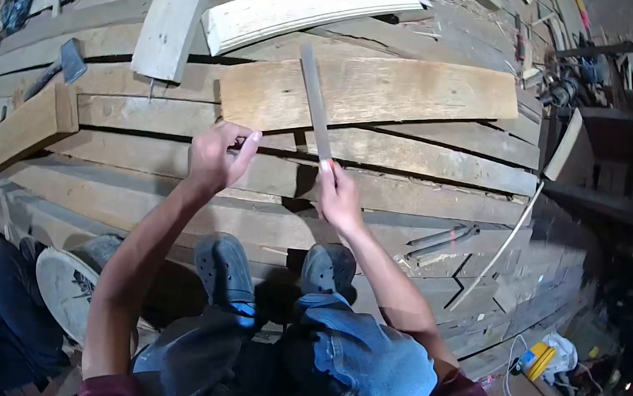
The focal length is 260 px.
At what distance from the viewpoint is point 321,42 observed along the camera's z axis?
0.434 m

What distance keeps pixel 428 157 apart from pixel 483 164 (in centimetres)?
18.5

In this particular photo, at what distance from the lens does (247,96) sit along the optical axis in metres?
0.373

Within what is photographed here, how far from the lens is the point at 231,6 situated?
0.362m

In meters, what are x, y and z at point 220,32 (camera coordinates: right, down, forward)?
(-0.170, -0.292, 0.363)

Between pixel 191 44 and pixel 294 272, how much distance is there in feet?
1.892

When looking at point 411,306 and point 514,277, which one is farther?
point 514,277

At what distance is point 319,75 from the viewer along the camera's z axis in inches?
14.97

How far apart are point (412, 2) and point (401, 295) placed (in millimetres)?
602

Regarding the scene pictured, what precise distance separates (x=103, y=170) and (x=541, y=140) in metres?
1.356

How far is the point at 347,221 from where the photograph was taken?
0.385 meters

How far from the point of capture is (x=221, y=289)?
1.553ft

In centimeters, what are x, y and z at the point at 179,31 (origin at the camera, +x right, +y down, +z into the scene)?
(-24.1, -28.9, 33.4)

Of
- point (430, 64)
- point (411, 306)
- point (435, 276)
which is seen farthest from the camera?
point (435, 276)

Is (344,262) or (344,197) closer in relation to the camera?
(344,197)

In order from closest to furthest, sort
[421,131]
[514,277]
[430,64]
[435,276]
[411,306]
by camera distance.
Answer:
[411,306], [430,64], [421,131], [435,276], [514,277]

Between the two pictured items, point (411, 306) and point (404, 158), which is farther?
point (404, 158)

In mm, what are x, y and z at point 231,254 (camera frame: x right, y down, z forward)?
(-167, 114, 479)

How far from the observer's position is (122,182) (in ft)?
1.364

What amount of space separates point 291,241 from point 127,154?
38.8 cm

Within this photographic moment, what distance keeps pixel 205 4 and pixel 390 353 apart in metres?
0.636

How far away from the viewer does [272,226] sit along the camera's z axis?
1.661 ft

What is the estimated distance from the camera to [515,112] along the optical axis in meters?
0.470
